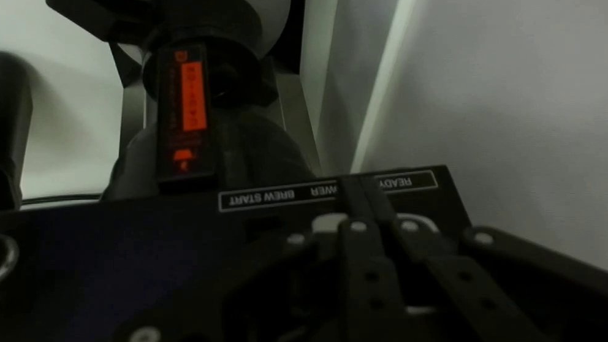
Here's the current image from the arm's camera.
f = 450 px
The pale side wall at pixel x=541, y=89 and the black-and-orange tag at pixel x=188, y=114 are 17.5 cm apart.
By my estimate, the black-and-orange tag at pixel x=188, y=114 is 19.8 cm from the camera.
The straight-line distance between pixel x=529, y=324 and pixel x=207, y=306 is 6.1 cm.
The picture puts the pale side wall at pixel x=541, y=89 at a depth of 23.3 cm.
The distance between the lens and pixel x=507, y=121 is 26.3 cm.
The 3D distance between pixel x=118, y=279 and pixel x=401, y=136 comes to 30.8 cm.
